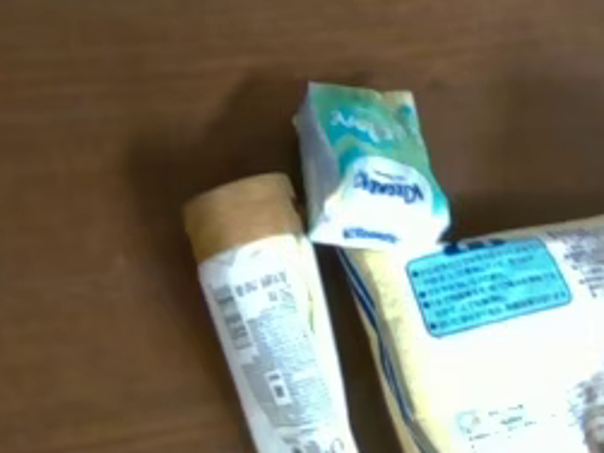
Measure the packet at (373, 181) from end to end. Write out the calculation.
Real size ≈ 6.9 cm
Endpoints: (362, 91), (382, 246)
Apparent size = sqrt((382 - 362)^2 + (246 - 91)^2) = 156 px
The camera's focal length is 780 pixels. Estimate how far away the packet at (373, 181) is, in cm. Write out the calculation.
Distance from the camera = focal length * real size / apparent size = 780 * 6.9 / 156 = 34.5 cm
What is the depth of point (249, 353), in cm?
30.8
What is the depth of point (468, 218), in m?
0.366
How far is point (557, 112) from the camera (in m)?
0.378
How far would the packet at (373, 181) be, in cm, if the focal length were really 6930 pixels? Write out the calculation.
Distance from the camera = focal length * real size / apparent size = 6930 * 6.9 / 156 = 306.5 cm
